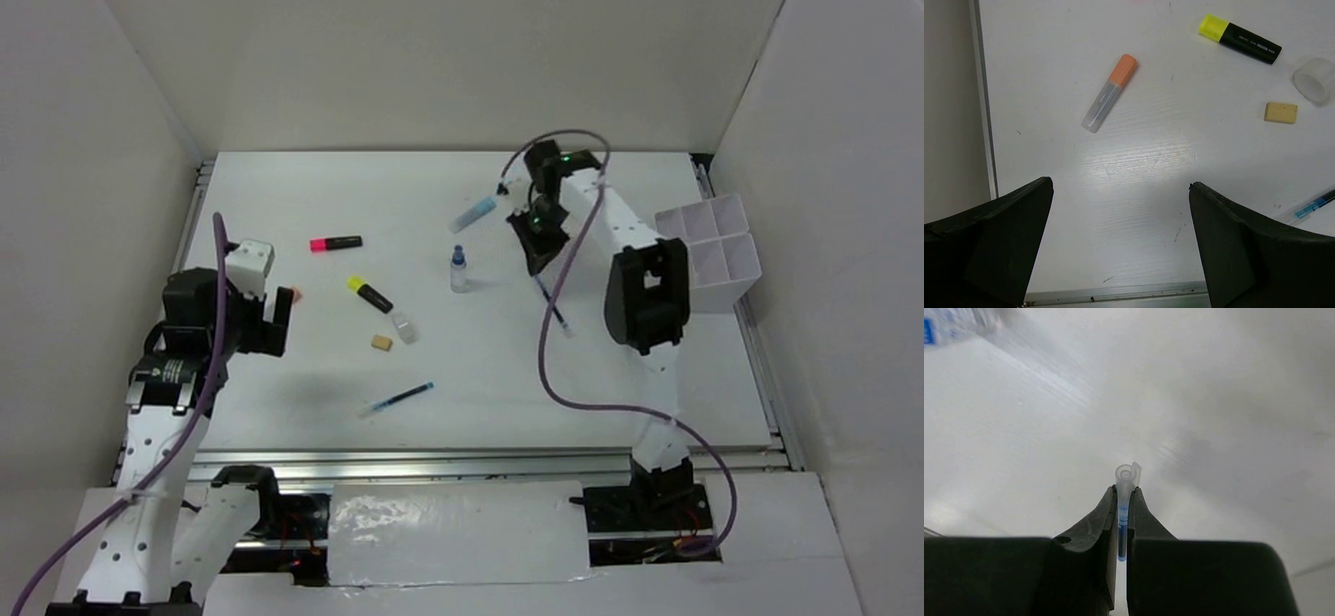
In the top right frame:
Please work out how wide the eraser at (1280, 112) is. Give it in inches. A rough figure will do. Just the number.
1
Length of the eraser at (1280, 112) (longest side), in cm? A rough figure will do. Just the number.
4
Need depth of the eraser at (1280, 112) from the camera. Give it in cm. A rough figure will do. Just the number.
30
